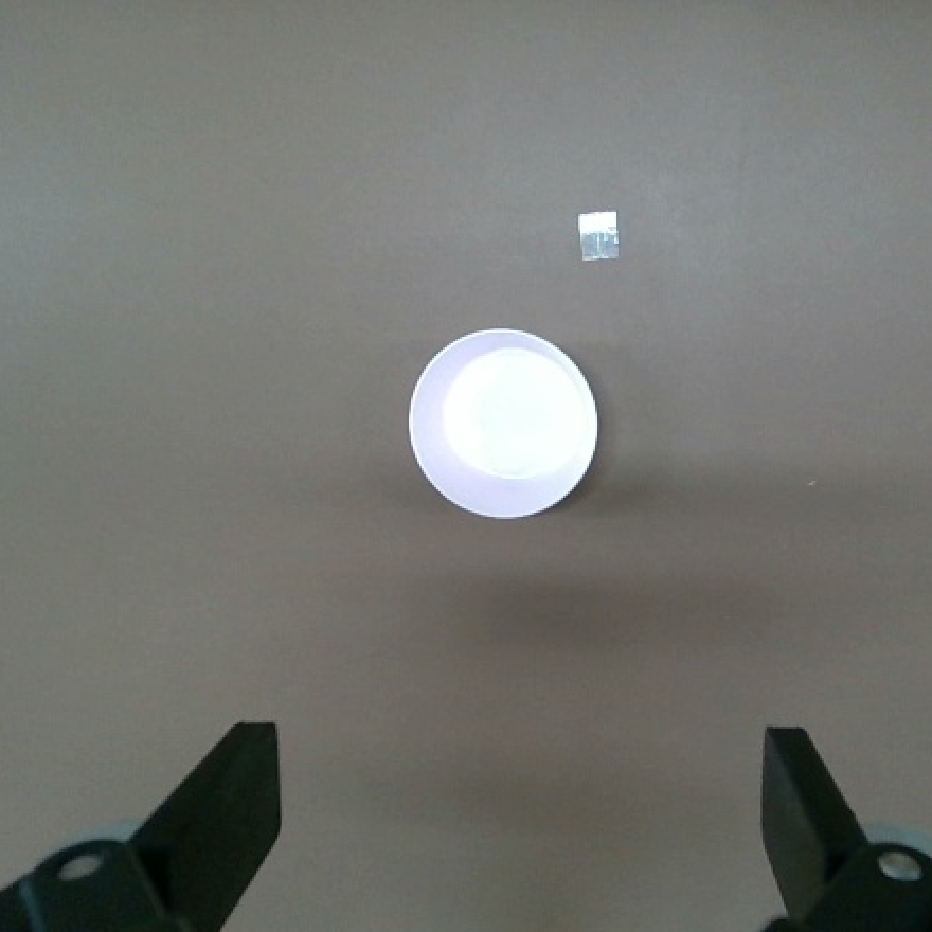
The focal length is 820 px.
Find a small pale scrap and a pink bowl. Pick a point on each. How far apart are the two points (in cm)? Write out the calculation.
Small pale scrap: at (600, 238), depth ~ 53.6 cm
Pink bowl: at (503, 424), depth ~ 55.8 cm
Gap in the image plane ~ 13.8 cm
Depth gap = 55.8 - 53.6 = 2.2 cm
Distance = sqrt(gap in the image plane**2 + depth gap**2) = sqrt(13.8**2 + 2.2**2) = 14.0 cm
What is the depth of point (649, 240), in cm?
53.3
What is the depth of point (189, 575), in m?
0.59
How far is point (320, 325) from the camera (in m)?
0.56
